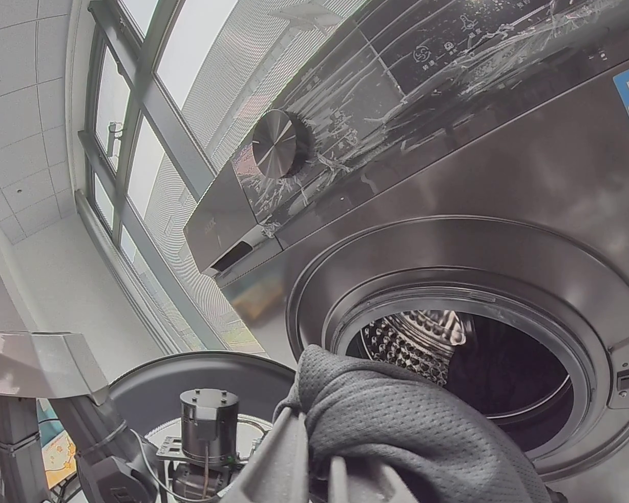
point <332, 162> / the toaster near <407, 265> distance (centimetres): not in frame
depth at point <323, 305> (centimetres): 31.6
washing machine position in the image: <537, 167>
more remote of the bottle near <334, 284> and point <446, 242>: bottle not visible
point <76, 293> z-depth (centimetres): 278.6
